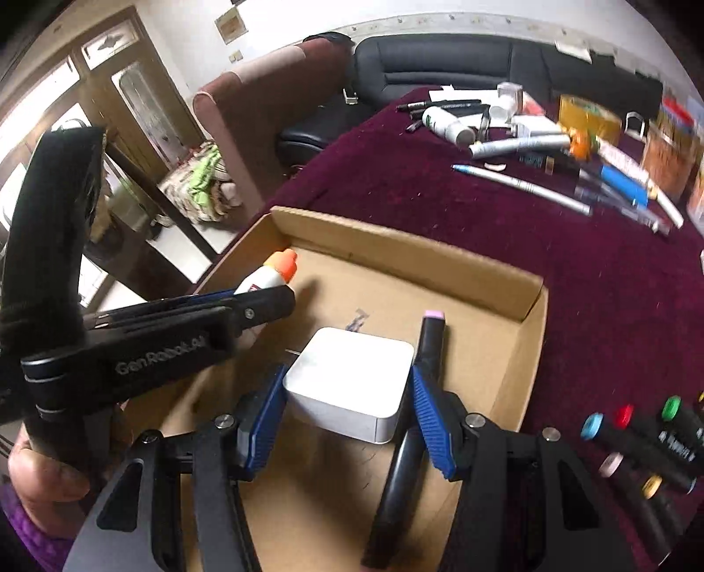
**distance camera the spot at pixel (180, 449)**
Depth: 6.0 centimetres.

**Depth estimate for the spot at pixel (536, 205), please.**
Roughly 18.5 centimetres from the viewpoint.

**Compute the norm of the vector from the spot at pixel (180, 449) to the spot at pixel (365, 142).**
About 35.1 centimetres, straight-line.

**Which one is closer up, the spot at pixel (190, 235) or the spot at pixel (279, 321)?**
It looks like the spot at pixel (279, 321) is nearer.

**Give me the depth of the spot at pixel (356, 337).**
Roughly 12.9 centimetres from the viewpoint.

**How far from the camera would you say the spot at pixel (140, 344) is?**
Approximately 6.0 centimetres.

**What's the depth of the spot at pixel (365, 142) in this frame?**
The camera is 30.4 centimetres from the spot at pixel (365, 142).

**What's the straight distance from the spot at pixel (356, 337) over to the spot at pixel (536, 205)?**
~19.6 centimetres

